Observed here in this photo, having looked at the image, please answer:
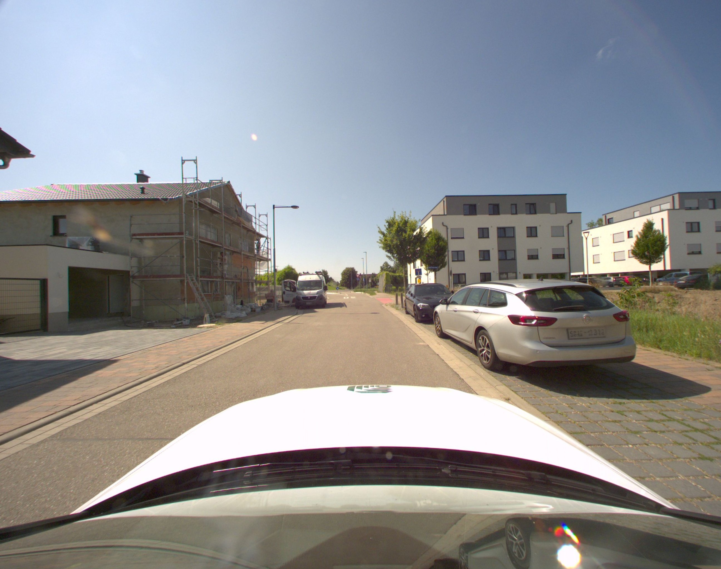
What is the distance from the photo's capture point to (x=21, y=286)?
31.8ft

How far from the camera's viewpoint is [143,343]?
7.21m

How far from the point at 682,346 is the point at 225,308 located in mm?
20460

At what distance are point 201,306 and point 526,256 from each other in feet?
117

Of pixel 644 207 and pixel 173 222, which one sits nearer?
pixel 173 222

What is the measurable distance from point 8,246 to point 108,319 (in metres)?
4.07

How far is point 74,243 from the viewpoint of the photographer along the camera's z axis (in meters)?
12.8

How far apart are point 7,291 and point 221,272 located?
8.11 m

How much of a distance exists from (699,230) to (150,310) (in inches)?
2331

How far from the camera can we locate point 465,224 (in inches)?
1335

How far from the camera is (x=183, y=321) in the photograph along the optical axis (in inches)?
487

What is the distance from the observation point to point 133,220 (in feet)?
45.1

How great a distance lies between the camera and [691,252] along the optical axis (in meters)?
35.2

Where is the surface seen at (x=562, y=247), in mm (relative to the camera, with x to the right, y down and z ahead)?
(25066, -4463, 34374)

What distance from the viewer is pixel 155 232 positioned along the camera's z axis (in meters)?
13.8

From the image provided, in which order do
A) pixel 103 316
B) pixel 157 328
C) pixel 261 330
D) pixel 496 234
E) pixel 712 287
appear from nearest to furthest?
pixel 261 330 < pixel 157 328 < pixel 103 316 < pixel 712 287 < pixel 496 234

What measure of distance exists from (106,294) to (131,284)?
2234mm

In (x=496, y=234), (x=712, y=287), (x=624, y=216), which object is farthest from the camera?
(x=624, y=216)

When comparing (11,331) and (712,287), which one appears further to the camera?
(712,287)

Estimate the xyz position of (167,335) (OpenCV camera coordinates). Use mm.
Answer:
(-6297, 1638, 8573)

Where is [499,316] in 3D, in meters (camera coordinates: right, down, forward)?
(2.11, 0.51, 4.25)

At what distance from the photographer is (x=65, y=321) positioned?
10222 millimetres

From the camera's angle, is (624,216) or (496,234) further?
(624,216)
